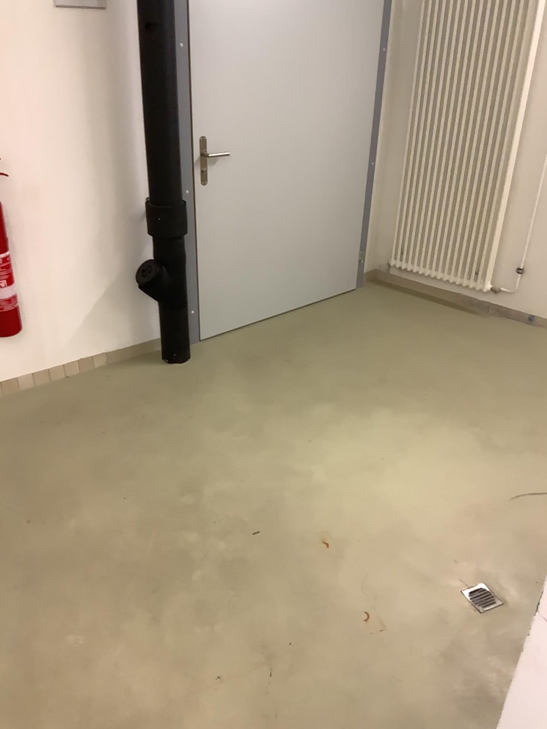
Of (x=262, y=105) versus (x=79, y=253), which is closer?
(x=79, y=253)

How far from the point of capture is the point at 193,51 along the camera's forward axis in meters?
2.78

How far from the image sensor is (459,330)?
12.0 ft

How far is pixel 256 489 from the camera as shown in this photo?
7.64 ft

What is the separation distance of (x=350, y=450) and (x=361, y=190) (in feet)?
7.05

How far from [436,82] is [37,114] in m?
2.30

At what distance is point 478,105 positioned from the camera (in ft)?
11.4

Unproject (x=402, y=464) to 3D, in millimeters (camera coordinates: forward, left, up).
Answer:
(2496, -531, -442)

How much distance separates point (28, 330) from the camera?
2.83m

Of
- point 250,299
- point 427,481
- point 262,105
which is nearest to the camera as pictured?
point 427,481

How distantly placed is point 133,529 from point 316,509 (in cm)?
66

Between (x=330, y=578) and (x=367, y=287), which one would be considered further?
(x=367, y=287)

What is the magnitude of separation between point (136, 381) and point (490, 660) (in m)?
1.98

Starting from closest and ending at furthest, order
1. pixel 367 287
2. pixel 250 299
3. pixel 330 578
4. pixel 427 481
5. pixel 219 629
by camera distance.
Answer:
pixel 219 629
pixel 330 578
pixel 427 481
pixel 250 299
pixel 367 287

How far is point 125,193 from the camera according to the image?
2.90 meters

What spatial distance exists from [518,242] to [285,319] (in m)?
1.48

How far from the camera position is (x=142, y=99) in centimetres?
273

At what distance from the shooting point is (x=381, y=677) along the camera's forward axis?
1.64m

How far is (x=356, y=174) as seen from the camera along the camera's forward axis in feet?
12.7

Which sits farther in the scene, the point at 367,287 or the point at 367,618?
the point at 367,287

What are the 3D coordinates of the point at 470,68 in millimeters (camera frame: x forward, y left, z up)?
(3439, -1119, 1632)

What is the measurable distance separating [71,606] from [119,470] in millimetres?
661

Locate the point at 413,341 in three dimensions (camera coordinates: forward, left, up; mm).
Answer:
(3516, -815, 86)
